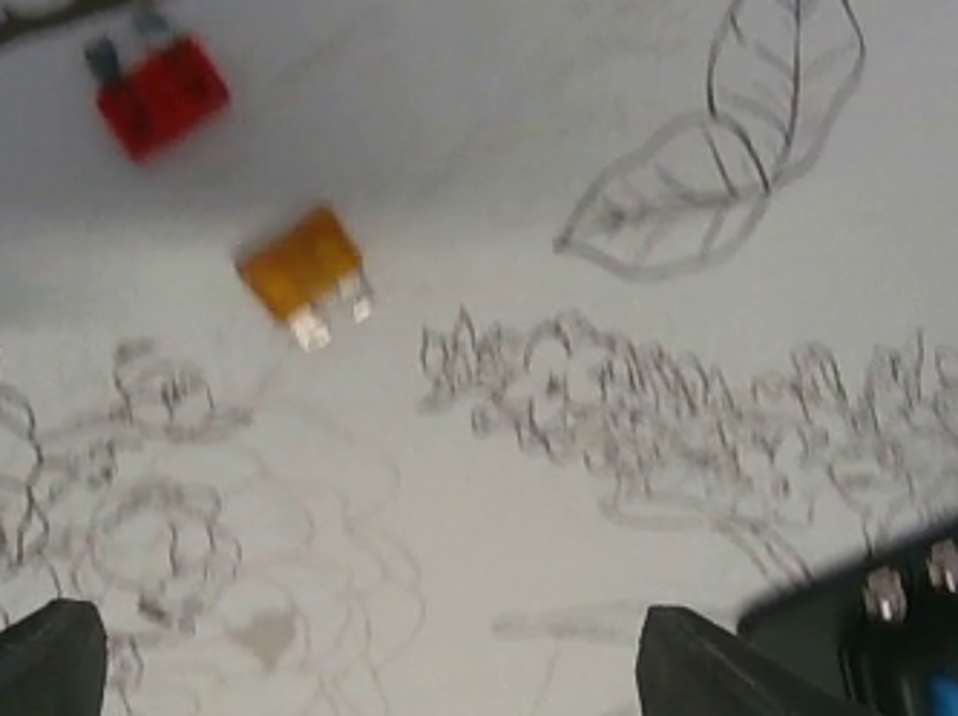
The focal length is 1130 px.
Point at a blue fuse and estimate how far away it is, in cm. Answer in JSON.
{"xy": [950, 700], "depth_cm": 22.1}
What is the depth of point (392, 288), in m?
0.198
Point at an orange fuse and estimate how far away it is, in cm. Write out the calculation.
Pixel: (306, 271)
Edge pixels: (269, 312), (357, 253)
Span in pixels = √((357 − 269)² + (312 − 253)²) = 106 px
Real span ≈ 1.8 cm
Distance from the camera = focal length × real span ÷ span in pixels = 1130 × 1.8 ÷ 106 = 19.2 cm
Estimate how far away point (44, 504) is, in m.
0.199
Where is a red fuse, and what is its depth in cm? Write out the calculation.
Pixel: (153, 99)
Edge pixels: (101, 112), (200, 46)
Span in pixels = √((200 − 101)² + (112 − 46)²) = 119 px
Real span ≈ 1.9 cm
Distance from the camera = focal length × real span ÷ span in pixels = 1130 × 1.9 ÷ 119 = 18.0 cm
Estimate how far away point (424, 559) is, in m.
0.218
